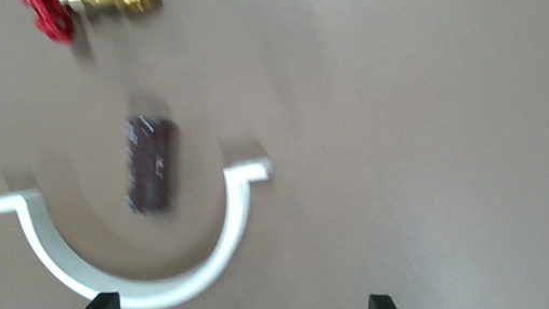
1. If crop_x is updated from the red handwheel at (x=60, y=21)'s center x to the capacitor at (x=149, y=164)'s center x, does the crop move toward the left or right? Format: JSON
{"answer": "right"}
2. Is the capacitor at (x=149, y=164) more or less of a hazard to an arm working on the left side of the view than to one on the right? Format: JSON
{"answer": "more"}
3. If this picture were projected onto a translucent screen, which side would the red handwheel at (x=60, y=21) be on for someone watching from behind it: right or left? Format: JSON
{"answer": "right"}
